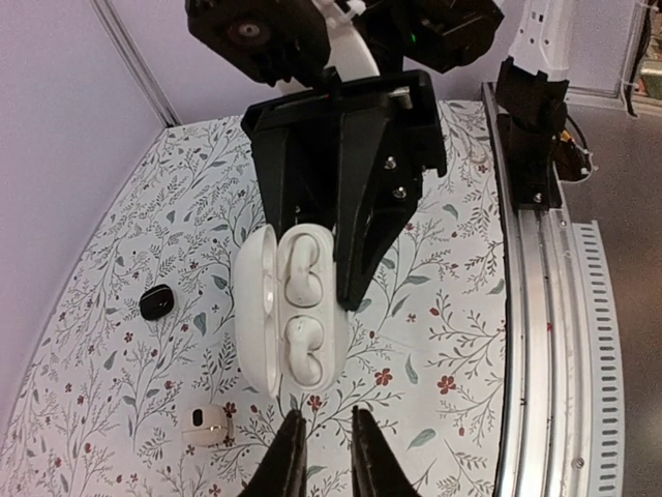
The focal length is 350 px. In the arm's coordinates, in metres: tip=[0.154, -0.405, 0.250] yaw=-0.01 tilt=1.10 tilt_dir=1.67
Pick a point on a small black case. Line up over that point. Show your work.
Small black case: pixel (157, 300)
Where the gripper would land: (384, 455)
Gap right in the image ≈ -0.283 m
Gap up in the image ≈ 0.182 m
Image right, in the arm's axes = (cos(yaw), sin(yaw)) = (cos(-0.01), sin(-0.01)) = (1.000, -0.010)
Image up, in the arm's axes = (-sin(yaw), cos(yaw)) = (0.010, 1.000)
Move = gap right × image right + gap up × image up = -0.283 × (1.000, -0.010) + 0.182 × (0.010, 1.000) = (-0.281, 0.185) m
New position = tip + move = (0.154, -0.405) + (-0.281, 0.185) = (-0.127, -0.220) m
Distance to move = √((-0.281)² + 0.185²) = 0.336 m
Already lined up (within 0.02 m)? 0.336 ≥ 0.02, so no
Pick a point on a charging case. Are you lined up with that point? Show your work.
Charging case: pixel (265, 313)
Where the gripper would land: (384, 455)
Gap right in the image ≈ -0.023 m
Gap up in the image ≈ 0.038 m
Image right, in the arm's axes = (cos(yaw), sin(yaw)) = (cos(-0.01), sin(-0.01)) = (1.000, -0.010)
Image up, in the arm's axes = (-sin(yaw), cos(yaw)) = (0.010, 1.000)
Move = gap right × image right + gap up × image up = -0.023 × (1.000, -0.010) + 0.038 × (0.010, 1.000) = (-0.023, 0.038) m
New position = tip + move = (0.154, -0.405) + (-0.023, 0.038) = (0.131, -0.367) m
Distance to move = √((-0.023)² + 0.038²) = 0.044 m
Lined up (within 0.02 m)? 0.044 ≥ 0.02, so no
